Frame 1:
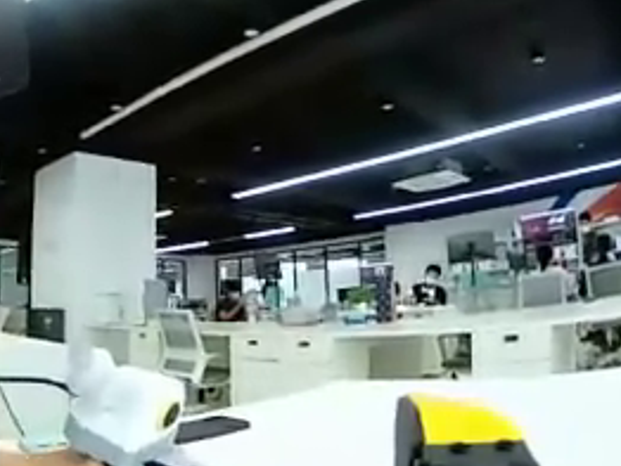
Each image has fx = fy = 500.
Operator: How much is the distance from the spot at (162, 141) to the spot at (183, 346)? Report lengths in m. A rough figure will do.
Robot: around 2.5 metres
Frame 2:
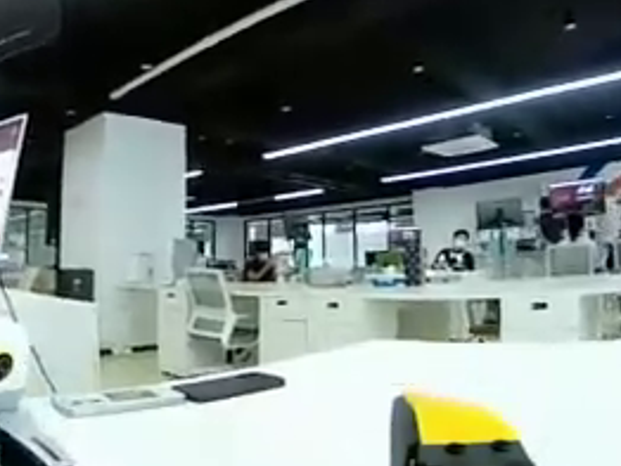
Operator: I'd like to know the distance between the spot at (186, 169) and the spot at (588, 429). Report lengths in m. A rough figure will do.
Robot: around 5.5 metres
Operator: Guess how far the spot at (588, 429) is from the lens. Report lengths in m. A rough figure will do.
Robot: around 0.4 metres
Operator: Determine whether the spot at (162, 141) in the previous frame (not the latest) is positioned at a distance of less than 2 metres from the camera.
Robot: nope
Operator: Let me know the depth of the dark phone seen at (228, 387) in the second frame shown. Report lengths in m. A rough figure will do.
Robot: around 0.7 metres
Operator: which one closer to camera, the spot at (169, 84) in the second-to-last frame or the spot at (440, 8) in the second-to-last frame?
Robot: the spot at (440, 8) in the second-to-last frame
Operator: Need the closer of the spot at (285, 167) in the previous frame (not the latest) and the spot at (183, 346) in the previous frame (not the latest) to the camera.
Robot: the spot at (183, 346) in the previous frame (not the latest)
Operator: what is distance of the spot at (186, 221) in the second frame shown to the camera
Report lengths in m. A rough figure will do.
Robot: around 5.4 metres
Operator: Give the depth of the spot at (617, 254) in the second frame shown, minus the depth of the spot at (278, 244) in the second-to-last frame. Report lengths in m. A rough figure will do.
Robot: -1.2 metres
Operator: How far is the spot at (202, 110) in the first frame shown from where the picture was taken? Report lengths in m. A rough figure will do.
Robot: around 4.5 metres
